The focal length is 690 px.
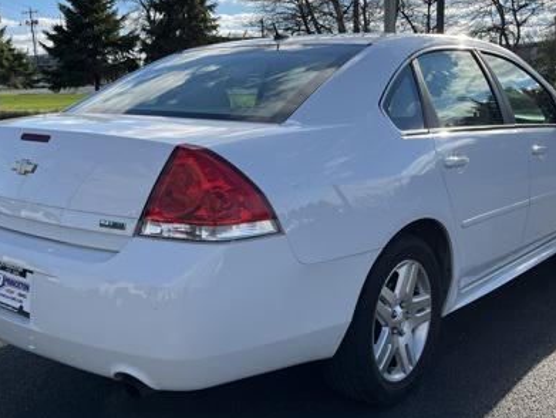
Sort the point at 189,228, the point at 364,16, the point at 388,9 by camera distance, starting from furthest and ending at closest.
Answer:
the point at 364,16
the point at 388,9
the point at 189,228

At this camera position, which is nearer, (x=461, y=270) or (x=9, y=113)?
(x=461, y=270)

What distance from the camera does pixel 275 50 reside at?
3.49 meters

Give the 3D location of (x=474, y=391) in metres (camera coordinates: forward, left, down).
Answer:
(3.17, -0.87, 0.81)

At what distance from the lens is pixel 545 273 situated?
4997 mm

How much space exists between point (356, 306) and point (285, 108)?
831 millimetres

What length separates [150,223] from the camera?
2.29 m

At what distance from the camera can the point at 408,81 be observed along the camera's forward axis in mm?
3252

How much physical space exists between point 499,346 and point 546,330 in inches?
15.2

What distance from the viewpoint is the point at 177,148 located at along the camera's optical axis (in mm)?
2335

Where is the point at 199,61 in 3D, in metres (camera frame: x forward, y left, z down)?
(3.58, 0.41, -0.77)

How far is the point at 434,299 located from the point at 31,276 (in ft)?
5.80

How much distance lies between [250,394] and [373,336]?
2.22 ft

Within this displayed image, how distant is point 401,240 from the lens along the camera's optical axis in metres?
2.90

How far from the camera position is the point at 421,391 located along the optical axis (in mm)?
3173

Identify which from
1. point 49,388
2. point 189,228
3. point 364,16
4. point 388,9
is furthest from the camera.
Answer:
point 364,16

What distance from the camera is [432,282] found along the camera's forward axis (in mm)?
3158

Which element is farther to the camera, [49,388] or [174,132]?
[49,388]

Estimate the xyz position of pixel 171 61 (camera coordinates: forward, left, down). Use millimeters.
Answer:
(3772, 591, -816)

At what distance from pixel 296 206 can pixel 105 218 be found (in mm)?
659

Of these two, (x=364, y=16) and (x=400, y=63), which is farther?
(x=364, y=16)

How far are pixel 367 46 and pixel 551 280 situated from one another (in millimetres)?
2464

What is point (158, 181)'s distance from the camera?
2302mm
